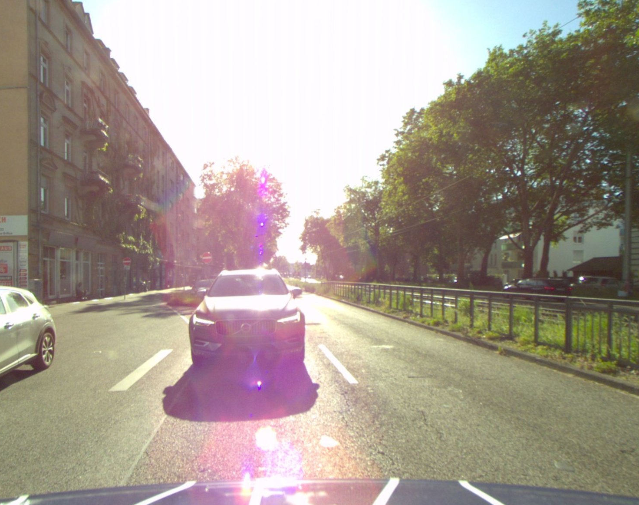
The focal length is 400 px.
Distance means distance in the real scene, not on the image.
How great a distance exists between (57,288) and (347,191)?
55329 millimetres

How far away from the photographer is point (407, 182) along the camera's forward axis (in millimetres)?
35374

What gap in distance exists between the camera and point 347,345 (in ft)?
29.3

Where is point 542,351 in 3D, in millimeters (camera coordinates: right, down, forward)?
(3635, 1678, 7130)

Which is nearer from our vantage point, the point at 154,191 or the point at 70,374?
the point at 70,374

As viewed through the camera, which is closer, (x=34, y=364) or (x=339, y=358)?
(x=34, y=364)

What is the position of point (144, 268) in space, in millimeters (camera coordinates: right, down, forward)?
(-17982, 1589, 38116)

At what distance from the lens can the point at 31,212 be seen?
18.1m

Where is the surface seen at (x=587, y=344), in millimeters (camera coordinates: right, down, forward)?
(4126, 1465, 6847)

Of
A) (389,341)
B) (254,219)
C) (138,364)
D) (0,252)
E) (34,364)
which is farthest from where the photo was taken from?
(254,219)

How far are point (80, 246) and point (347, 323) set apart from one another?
19.4 metres

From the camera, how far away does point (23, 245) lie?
58.3 ft

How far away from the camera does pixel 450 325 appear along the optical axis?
428 inches

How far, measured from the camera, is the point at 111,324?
526 inches

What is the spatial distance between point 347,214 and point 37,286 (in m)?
60.6

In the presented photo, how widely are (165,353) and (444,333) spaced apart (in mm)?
6602

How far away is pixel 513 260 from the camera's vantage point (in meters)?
67.2

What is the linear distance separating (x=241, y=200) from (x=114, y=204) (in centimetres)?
2715

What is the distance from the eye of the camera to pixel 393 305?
16904 mm

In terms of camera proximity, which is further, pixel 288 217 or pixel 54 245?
pixel 288 217

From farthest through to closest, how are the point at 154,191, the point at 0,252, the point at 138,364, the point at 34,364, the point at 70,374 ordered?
the point at 154,191 > the point at 0,252 > the point at 138,364 > the point at 70,374 > the point at 34,364

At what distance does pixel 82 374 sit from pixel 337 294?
65.3ft

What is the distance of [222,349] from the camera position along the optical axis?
5.67 meters
